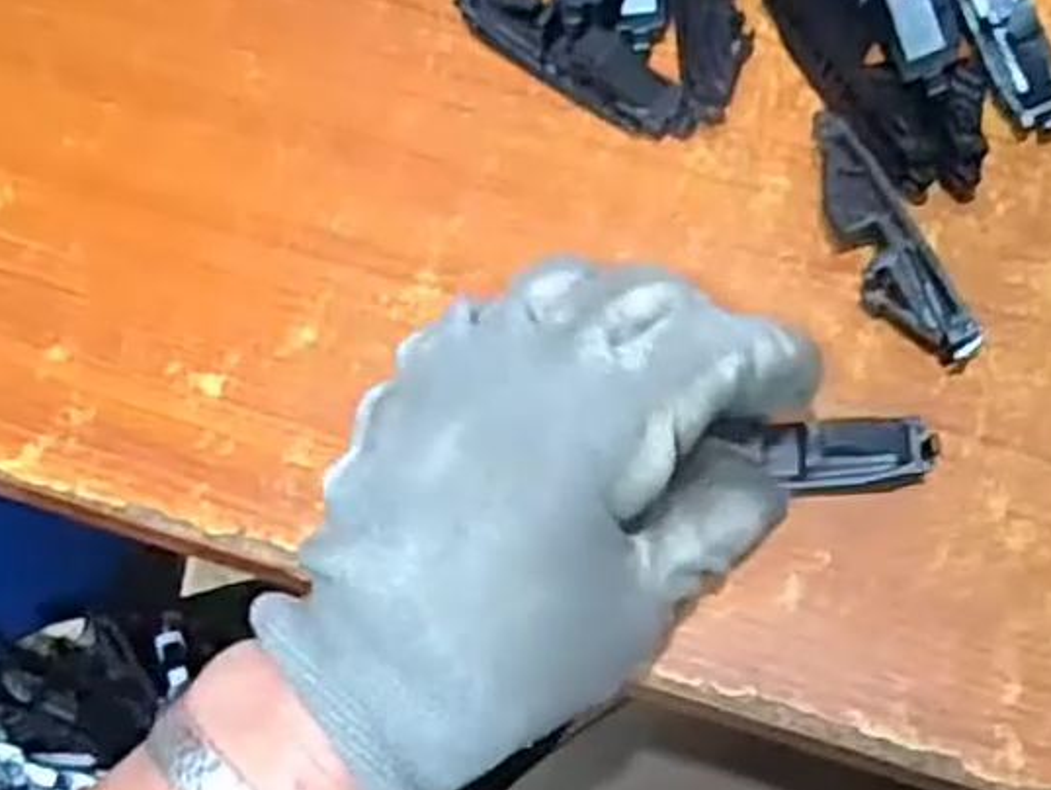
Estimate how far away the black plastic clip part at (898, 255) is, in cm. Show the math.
Opposite edges: (815, 118), (965, 365)
Actual size ≈ 8.0 cm
Apparent size = √((965 − 815)² + (365 − 118)²) = 289 px
Focal length ≈ 1280 px
Distance from the camera = focal length × actual size / apparent size = 1280 × 8.0 / 289 = 35.4 cm
